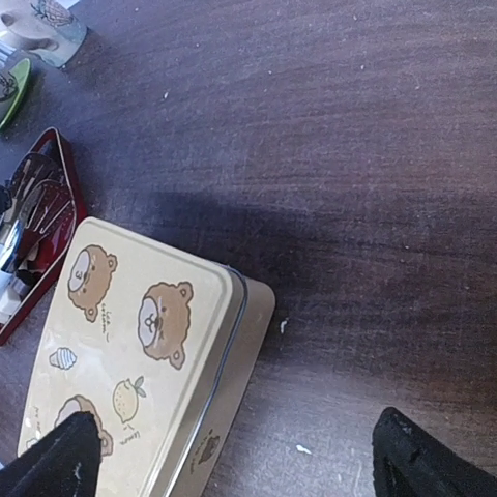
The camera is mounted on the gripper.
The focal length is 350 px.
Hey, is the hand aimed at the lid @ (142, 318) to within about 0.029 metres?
No.
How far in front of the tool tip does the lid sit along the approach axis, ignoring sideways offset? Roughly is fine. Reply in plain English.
Only counting the approach direction, the lid is forward of the fingertip plane by 0.07 metres.
